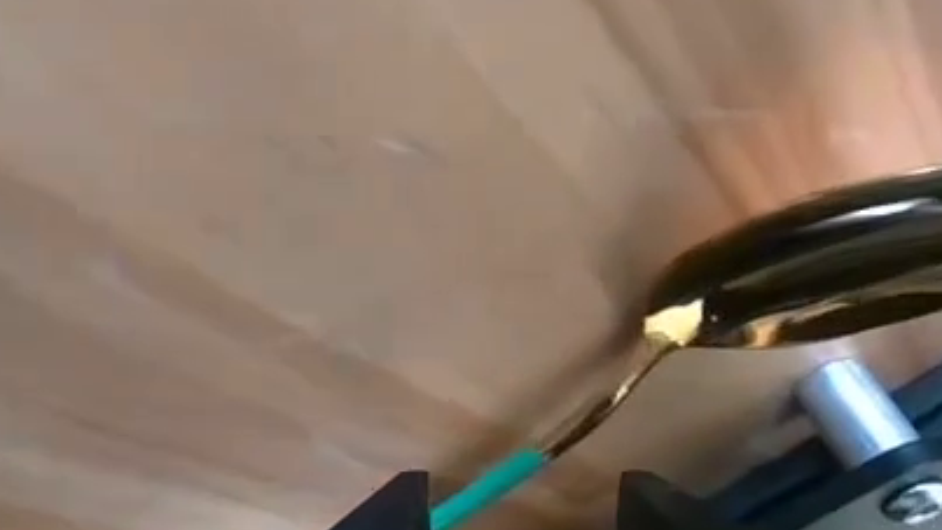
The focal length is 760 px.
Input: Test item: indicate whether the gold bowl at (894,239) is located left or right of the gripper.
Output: right
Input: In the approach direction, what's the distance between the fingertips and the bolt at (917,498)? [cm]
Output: 0.7
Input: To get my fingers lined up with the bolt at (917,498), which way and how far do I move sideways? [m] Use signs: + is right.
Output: 0.061
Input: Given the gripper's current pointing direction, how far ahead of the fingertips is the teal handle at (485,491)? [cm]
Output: 1.5
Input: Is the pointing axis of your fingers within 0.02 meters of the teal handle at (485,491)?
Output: yes
